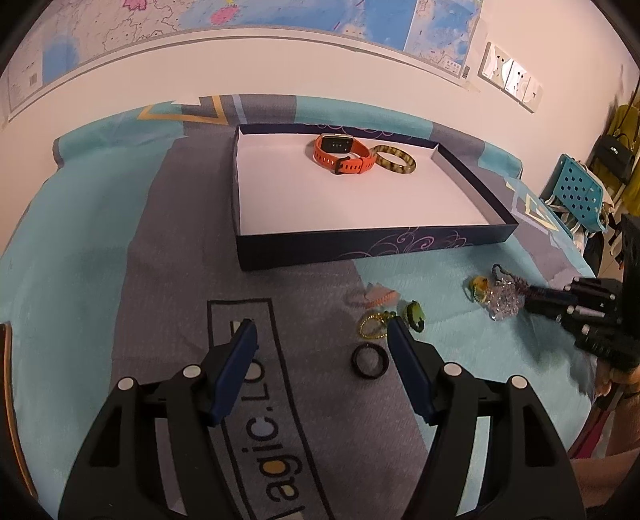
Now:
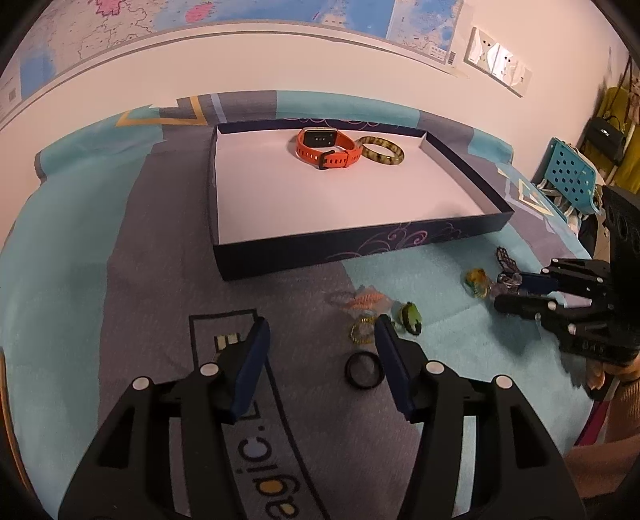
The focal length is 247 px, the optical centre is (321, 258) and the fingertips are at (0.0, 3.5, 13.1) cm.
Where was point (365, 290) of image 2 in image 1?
[374, 288]
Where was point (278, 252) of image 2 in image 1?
[295, 246]
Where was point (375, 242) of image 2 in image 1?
[385, 244]
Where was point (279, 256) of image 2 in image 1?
[296, 251]
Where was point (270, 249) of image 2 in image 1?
[288, 243]
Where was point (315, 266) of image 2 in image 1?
[328, 262]
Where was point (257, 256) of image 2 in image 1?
[276, 249]
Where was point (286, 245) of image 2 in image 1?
[303, 240]
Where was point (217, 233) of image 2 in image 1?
[238, 225]
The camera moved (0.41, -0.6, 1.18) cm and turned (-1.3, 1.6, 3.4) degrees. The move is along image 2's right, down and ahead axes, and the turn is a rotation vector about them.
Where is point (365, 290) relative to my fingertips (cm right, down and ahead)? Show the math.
In image 1: (374, 288)
Lens distortion: small
Without the rotation = (374, 288) rotated by (1.3, -1.6, -3.4) degrees = (368, 279)
Parallax in y = 279 - 290 = -11 px
Pixels from centre = 279 - 258 = 21 px
Depth = (focal length × move down - pixels from centre × move ahead) / parallax = (247 × (-0.6) - 21 × 1.18) / (-11) = (-148.2 - 24.78) / (-11) = -172.98 / (-11) = 15.7 cm
Right of the camera = (x - centre x) × depth / focal length = (365 - 321) × 15.7 / 247 = 2.8 cm
Down from the camera = (y - centre y) × depth / focal length = (290 - 258) × 15.7 / 247 = 2.0 cm
Offset = (right, down, depth) - fingertips = (2.8, 2.0, 15.7) - (0.0, 3.5, 13.1) = (2.8, -1.5, 2.6) cm
If I closed now, would that point be between the fingertips? no
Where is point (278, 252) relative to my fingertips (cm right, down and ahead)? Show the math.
In image 1: (295, 246)
Lens distortion: small
Without the rotation = (295, 246) rotated by (1.3, -1.6, -3.4) degrees = (287, 242)
Parallax in y = 242 - 252 = -10 px
Pixels from centre = 242 - 258 = -16 px
Depth = (focal length × move down - pixels from centre × move ahead) / parallax = (247 × (-0.6) - (-16) × 1.18) / (-10) = (-148.2 - (-18.88)) / (-10) = -129.32 / (-10) = 12.9 cm
Right of the camera = (x - centre x) × depth / focal length = (278 - 321) × 12.9 / 247 = -2.2 cm
Down from the camera = (y - centre y) × depth / focal length = (252 - 258) × 12.9 / 247 = -0.3 cm
Offset = (right, down, depth) - fingertips = (-2.2, -0.3, 12.9) - (0.0, 3.5, 13.1) = (-2.2, -3.8, -0.2) cm
If I closed now, would that point be between the fingertips? no
